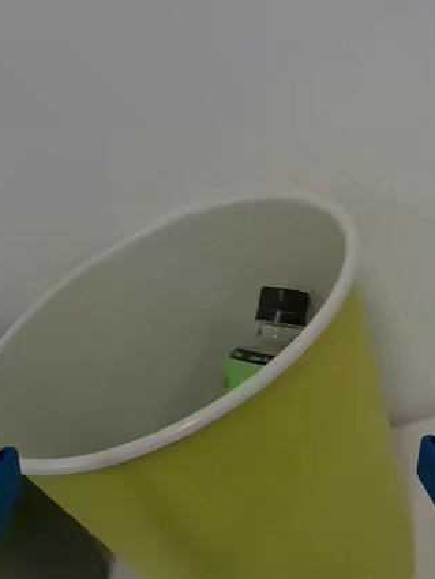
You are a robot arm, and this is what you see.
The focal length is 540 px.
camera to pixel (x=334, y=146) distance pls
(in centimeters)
32.3 centimeters

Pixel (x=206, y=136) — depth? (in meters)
0.325 meters

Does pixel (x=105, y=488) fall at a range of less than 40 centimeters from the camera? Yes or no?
Yes

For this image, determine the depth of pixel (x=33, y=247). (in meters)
0.374 meters

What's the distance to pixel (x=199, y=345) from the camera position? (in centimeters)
39.8 centimeters

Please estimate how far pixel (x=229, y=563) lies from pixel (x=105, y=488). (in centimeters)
7.8 centimeters

